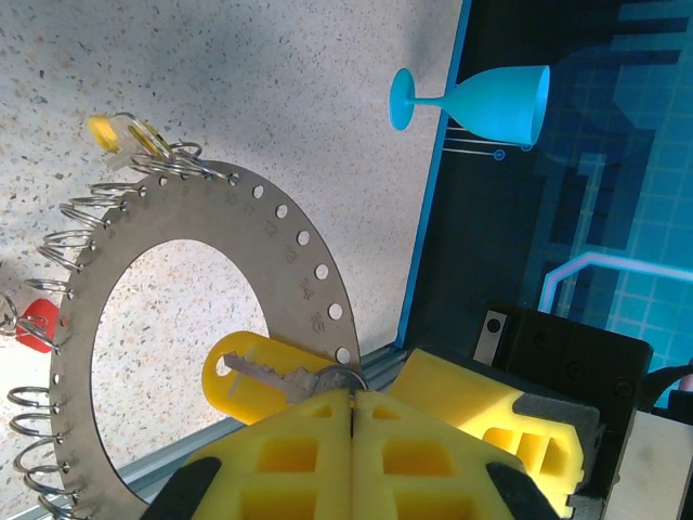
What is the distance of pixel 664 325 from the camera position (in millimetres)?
583

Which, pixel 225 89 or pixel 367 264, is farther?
pixel 367 264

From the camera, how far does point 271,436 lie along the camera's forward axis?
71mm

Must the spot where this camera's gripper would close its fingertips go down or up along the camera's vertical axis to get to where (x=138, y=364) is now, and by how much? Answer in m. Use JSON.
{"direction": "down", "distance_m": 0.036}

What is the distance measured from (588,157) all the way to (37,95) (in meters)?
0.67

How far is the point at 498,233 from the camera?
0.69 m

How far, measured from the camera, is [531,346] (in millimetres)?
162

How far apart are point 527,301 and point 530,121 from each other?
333mm

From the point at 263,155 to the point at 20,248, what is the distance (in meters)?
0.18

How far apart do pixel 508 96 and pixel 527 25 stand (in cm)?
33.3

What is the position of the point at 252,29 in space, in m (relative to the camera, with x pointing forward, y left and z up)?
(0.303, 0.068, 0.166)

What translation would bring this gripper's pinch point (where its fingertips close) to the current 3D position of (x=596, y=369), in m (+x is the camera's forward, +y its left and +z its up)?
(0.050, -0.084, -0.004)

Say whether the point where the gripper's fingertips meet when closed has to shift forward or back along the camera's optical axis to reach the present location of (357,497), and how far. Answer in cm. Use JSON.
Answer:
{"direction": "back", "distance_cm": 3.8}

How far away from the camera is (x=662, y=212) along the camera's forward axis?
58.5 cm

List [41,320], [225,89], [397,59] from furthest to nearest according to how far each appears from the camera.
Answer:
[397,59] > [225,89] > [41,320]

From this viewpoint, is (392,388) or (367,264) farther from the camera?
(367,264)

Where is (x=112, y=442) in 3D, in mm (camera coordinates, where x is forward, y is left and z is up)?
(272, 153, -120)

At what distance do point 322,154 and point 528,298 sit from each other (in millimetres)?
439

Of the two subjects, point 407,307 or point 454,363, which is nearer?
point 454,363

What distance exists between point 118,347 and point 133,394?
0.04 m

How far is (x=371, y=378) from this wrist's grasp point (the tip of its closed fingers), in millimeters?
553

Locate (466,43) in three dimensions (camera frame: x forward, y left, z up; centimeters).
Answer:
(71.8, -20.6, 37.0)

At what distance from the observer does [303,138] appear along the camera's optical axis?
0.38 m

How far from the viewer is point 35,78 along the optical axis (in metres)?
0.20

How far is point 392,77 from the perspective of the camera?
50.5cm

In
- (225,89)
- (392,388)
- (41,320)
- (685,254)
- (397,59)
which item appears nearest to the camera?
(392,388)

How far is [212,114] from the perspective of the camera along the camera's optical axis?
28.9cm
